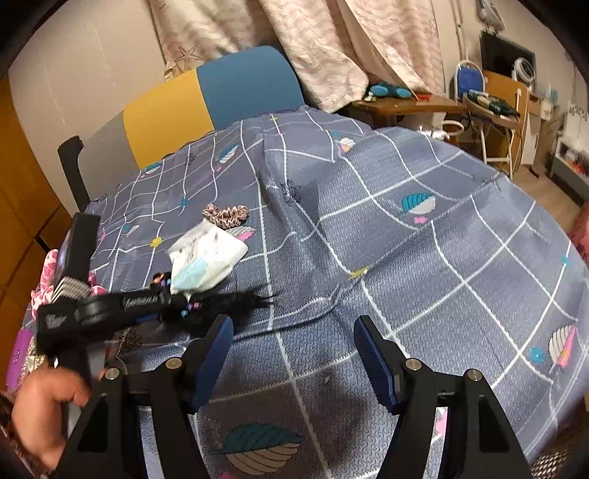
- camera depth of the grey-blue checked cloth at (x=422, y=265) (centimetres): 21.8
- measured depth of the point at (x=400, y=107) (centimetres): 60.4
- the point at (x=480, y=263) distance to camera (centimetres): 19.9
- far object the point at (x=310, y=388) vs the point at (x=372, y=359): point at (x=310, y=388)
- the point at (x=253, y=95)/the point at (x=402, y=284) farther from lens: point at (x=253, y=95)
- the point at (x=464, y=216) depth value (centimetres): 22.9
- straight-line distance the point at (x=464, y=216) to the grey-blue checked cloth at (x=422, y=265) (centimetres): 10.3
